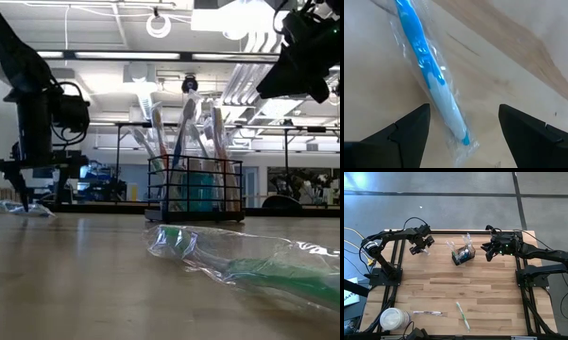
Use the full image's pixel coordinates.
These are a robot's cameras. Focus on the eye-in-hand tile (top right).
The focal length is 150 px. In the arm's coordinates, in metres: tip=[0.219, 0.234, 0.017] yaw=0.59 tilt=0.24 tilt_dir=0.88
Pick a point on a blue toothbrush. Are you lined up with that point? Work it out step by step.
Blue toothbrush: pixel (428, 75)
Spot straight below the gripper: (459, 105)
Gap right in the image ≈ -0.025 m
Gap up in the image ≈ 0.026 m
Image right, in the arm's axes = (cos(yaw), sin(yaw)) = (cos(0.59), sin(0.59)) = (0.831, 0.556)
Image up, in the arm's axes = (-sin(yaw), cos(yaw)) = (-0.556, 0.831)
Move = gap right * image right + gap up * image up = -0.025 * (0.831, 0.556) + 0.026 * (-0.556, 0.831) = (-0.035, 0.008) m
Target = tip + move = (0.219, 0.234) + (-0.035, 0.008) = (0.184, 0.242) m
Length of the move = sqrt((-0.035)^2 + 0.008^2) = 0.036 m
Lined up (within 0.02 m)? 0.036 >= 0.02, so no
